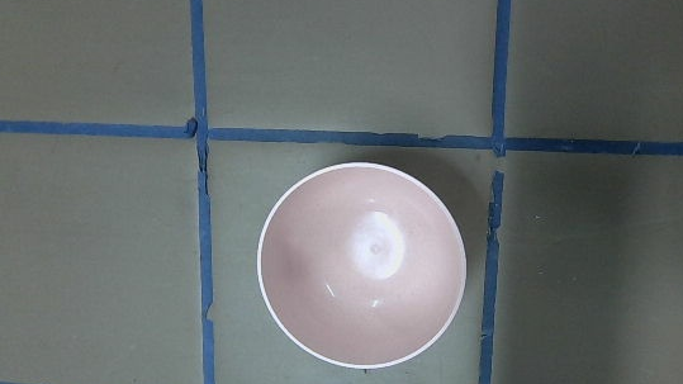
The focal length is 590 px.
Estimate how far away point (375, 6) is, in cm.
44.7
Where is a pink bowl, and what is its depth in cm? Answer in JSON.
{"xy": [361, 252], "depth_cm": 47.4}
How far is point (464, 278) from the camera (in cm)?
40.6
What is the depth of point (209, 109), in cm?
47.4
